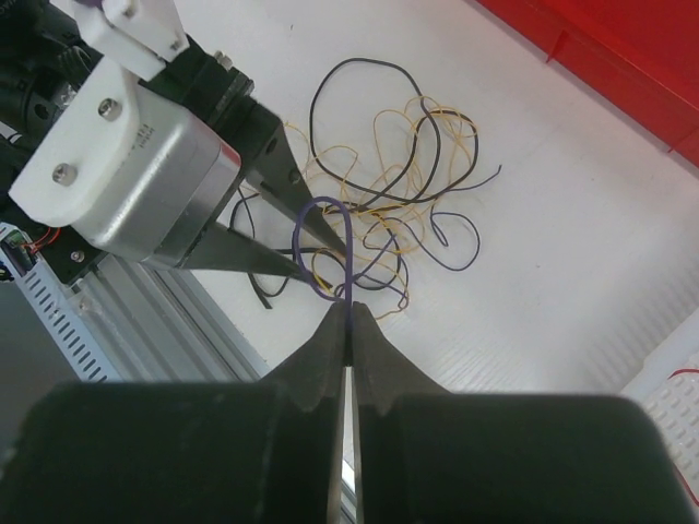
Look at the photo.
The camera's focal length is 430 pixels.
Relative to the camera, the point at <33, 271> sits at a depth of 19.2in.
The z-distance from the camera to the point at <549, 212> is 16.4in.
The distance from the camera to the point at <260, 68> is 19.3in.
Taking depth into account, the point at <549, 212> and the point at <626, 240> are 2.9in apart.
